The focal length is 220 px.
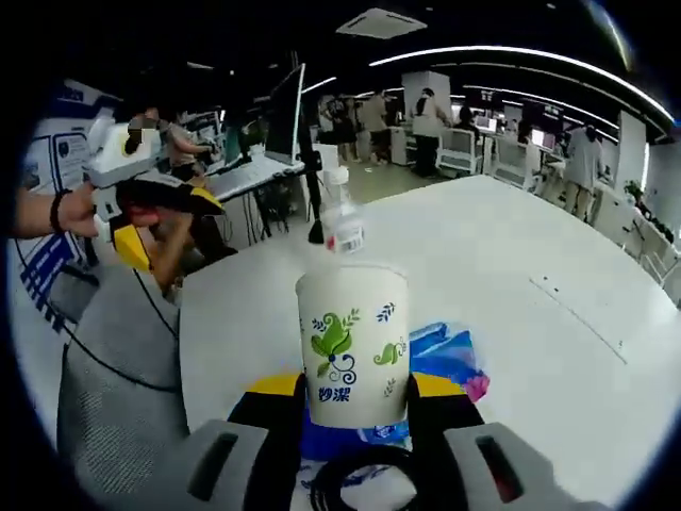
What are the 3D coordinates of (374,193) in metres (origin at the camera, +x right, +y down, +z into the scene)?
(0.292, -0.931, 2.688)

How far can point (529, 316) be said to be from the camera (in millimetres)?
253

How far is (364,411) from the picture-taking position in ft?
0.267

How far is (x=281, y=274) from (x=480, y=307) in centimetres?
33.0

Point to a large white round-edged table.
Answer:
(553, 426)

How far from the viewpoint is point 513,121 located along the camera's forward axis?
80.52 inches

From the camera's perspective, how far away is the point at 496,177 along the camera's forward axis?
2066 millimetres

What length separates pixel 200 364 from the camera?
240 mm

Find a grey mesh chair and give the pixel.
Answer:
[117,394]

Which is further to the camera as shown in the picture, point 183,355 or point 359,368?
point 183,355

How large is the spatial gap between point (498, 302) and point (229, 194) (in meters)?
0.522

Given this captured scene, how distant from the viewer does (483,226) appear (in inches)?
18.23

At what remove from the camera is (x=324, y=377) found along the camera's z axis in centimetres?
8.9

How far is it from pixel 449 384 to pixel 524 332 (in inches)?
9.69

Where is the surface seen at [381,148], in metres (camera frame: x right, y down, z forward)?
(0.562, -2.176, 3.664)

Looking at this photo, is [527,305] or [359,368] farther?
[527,305]

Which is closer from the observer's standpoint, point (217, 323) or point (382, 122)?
point (217, 323)

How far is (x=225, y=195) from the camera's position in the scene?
0.390 m

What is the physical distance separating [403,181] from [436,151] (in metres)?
0.745
